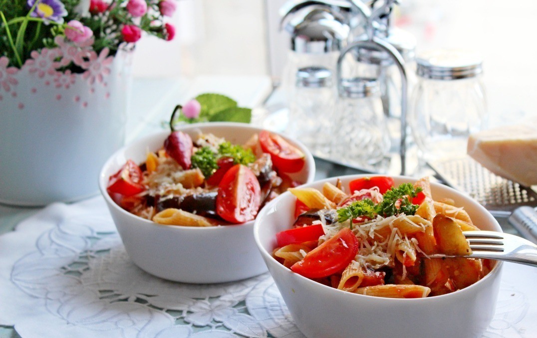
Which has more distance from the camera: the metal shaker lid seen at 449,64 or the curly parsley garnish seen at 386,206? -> It's the metal shaker lid.
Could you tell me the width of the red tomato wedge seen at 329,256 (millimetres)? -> Something like 19 millimetres.
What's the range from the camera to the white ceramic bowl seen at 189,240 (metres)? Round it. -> It's 0.61 metres away.
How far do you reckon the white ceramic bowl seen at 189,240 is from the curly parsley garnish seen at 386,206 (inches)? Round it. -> Roughly 5 inches.
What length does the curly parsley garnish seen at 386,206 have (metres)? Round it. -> About 0.05 metres, I think.
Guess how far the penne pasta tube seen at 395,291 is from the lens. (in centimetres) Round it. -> Depth: 53 centimetres.
